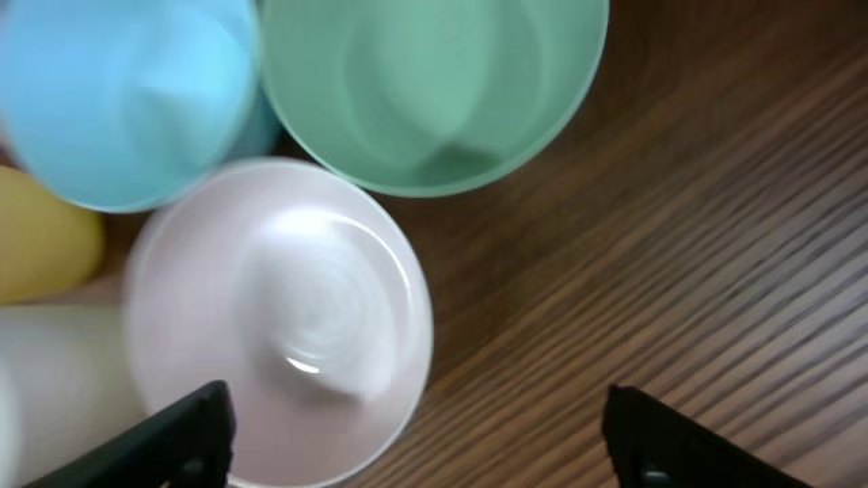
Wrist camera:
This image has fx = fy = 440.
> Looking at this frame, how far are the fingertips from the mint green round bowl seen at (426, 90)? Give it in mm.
142
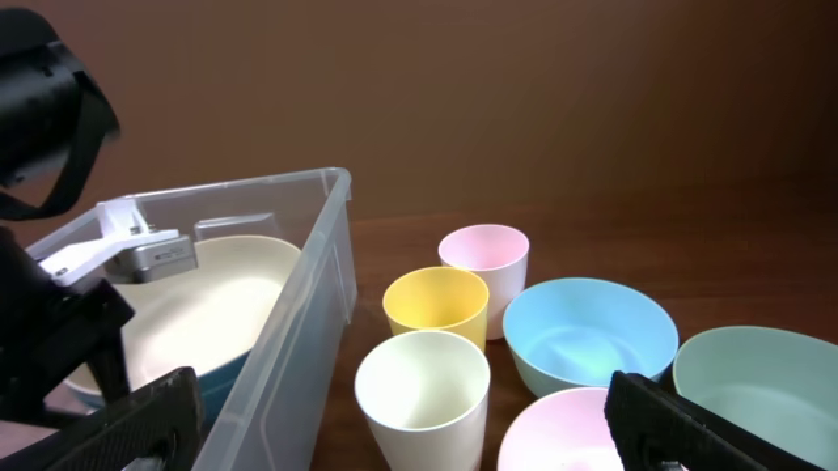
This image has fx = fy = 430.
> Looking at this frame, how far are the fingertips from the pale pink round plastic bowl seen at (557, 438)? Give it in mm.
206
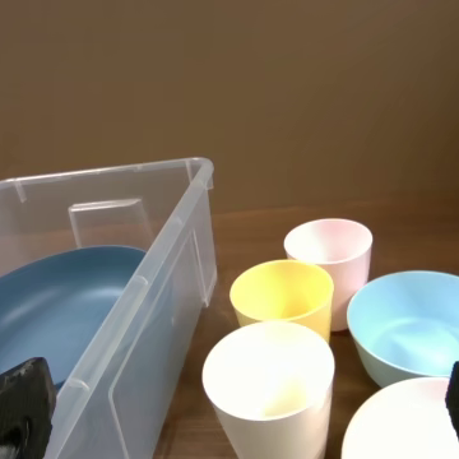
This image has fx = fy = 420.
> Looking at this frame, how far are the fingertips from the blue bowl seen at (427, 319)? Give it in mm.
309
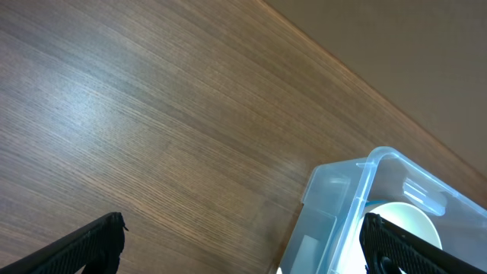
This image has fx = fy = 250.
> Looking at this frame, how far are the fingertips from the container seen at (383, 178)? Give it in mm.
310
